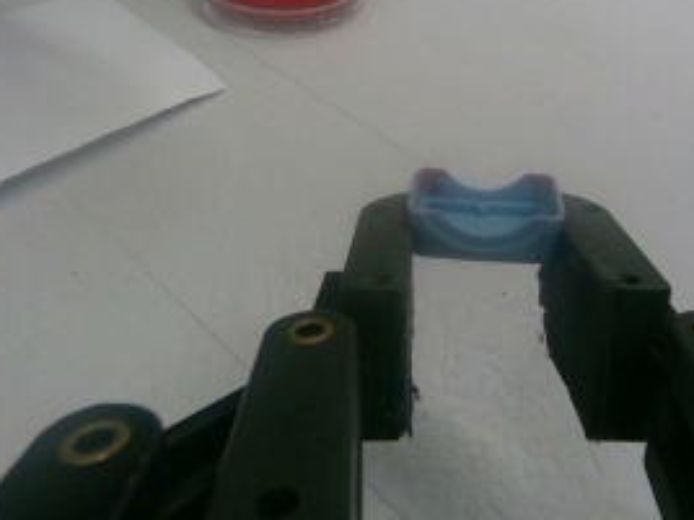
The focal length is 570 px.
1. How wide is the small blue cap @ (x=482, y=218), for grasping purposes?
1.0 centimeters.
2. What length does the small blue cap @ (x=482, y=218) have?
2.2 centimeters.
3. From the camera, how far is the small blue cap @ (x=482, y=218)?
8.2 centimeters.
